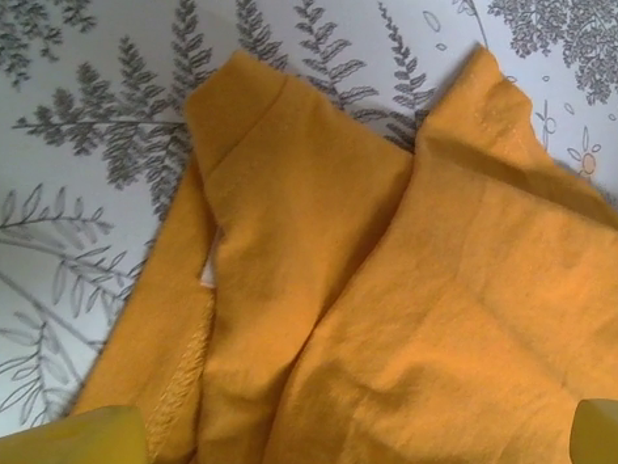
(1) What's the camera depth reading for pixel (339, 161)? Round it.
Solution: 14 cm
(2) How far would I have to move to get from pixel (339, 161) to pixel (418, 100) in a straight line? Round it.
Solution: 5 cm
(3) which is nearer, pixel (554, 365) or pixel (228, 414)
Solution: pixel (228, 414)
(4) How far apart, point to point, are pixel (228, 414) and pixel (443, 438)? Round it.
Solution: 7 cm
